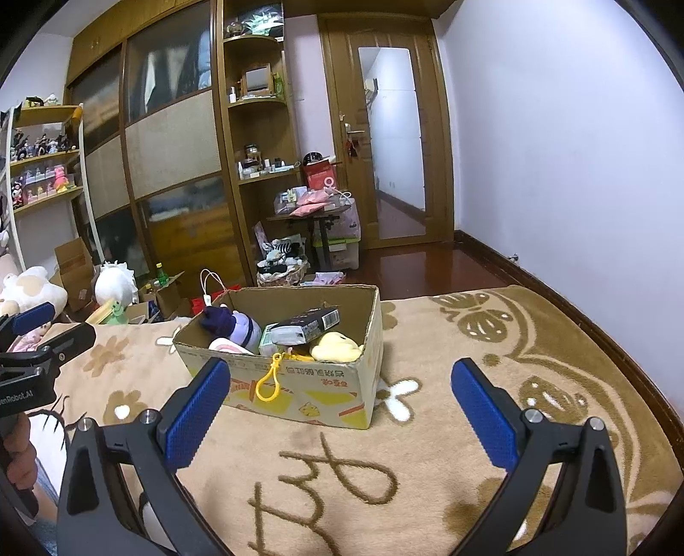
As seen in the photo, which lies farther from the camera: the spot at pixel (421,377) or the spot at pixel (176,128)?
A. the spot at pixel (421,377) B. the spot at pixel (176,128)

B

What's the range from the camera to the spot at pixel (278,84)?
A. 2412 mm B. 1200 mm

B

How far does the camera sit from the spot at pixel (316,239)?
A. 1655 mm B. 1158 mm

A

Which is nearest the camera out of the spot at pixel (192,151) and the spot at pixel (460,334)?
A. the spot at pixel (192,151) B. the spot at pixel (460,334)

B

